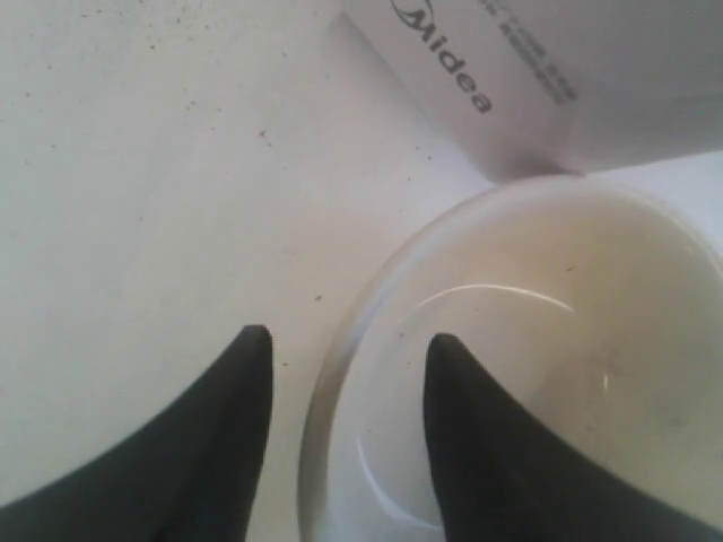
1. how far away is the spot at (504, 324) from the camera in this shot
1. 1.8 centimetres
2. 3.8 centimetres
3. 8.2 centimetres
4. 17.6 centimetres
4.
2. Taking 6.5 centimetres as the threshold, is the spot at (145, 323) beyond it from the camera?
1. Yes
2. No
1.
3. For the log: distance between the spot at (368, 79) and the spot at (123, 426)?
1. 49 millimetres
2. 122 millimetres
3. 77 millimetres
2.
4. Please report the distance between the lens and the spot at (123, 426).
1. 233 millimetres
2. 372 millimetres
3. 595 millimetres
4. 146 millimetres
4.
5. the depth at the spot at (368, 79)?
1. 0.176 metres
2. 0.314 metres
1.
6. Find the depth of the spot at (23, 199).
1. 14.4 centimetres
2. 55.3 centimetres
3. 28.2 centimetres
1.
